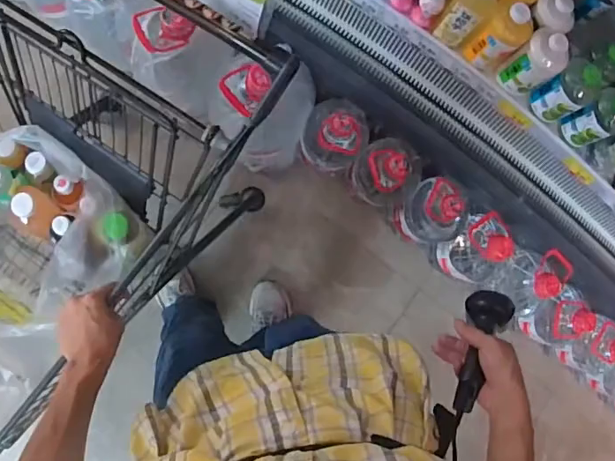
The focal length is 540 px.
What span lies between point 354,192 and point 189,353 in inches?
29.52

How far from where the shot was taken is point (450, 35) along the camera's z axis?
1047mm

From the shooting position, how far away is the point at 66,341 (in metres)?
0.61

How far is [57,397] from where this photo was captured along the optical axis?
517mm

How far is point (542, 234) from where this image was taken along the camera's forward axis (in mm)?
1222

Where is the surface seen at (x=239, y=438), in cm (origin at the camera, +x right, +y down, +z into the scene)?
(-5.6, 19.5, 47.8)

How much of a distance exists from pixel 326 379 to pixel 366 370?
51 mm

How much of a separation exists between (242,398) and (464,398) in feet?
0.87

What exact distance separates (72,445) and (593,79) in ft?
3.44

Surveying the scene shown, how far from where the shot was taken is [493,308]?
0.65m

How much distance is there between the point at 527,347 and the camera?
4.791ft

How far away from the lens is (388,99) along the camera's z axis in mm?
1200

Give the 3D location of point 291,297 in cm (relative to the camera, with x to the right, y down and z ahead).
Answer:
(-3.8, 17.3, 141.2)

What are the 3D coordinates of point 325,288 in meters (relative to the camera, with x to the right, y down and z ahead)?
(0.049, 0.152, 1.440)

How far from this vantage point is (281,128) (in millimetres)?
1258

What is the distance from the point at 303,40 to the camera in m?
1.18
